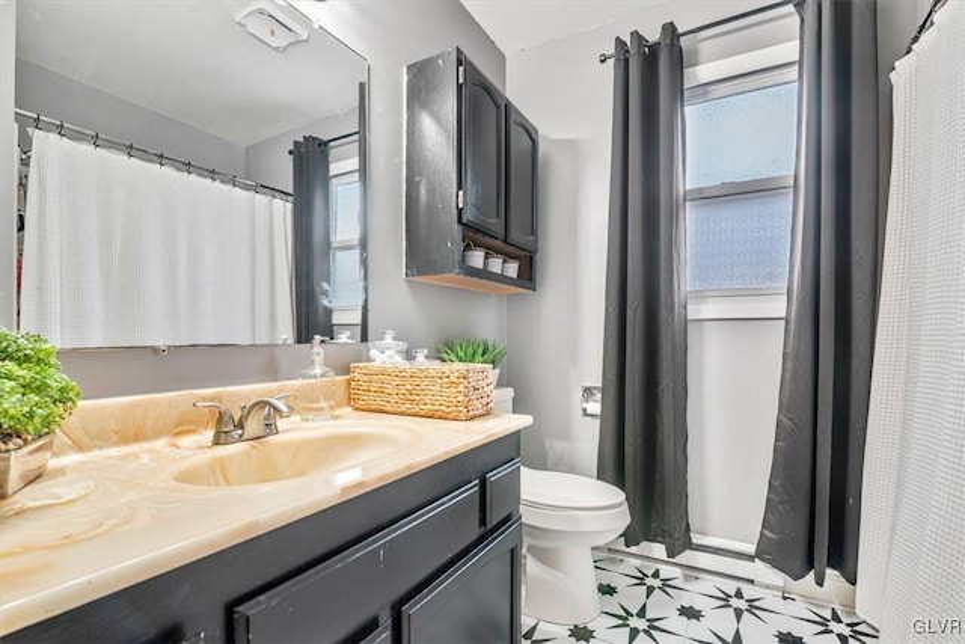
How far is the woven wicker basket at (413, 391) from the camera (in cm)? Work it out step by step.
Edges: (349, 386), (493, 393)
Physical size: about 38.0 cm
Size in the image = sqrt((493 - 349)^2 + (393 - 386)^2) = 144 px
Focal length: about 460 px
Depth = focal length * physical size / size in the image = 460 * 38.0 / 144 = 121.4 cm
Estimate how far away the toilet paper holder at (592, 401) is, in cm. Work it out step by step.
Edges: (591, 384), (590, 417)
Physical size: about 15.3 cm
Size in the image = sqrt((591 - 590)^2 + (417 - 384)^2) = 33 px
Depth = focal length * physical size / size in the image = 460 * 15.3 / 33 = 213.3 cm
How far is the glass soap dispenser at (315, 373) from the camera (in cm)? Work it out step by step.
Edges: (319, 335), (314, 422)
Physical size: about 23.0 cm
Size in the image = sqrt((319 - 314)^2 + (422 - 335)^2) = 87 px
Depth = focal length * physical size / size in the image = 460 * 23.0 / 87 = 121.6 cm
